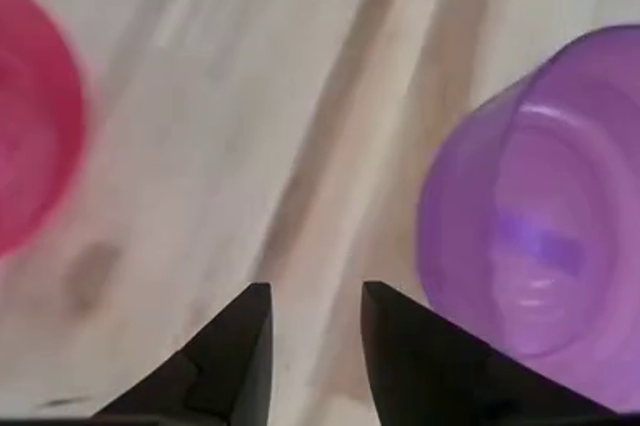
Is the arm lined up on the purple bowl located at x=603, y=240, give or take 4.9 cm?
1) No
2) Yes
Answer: 1) No
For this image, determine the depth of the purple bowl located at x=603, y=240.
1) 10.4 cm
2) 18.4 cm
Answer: 2) 18.4 cm
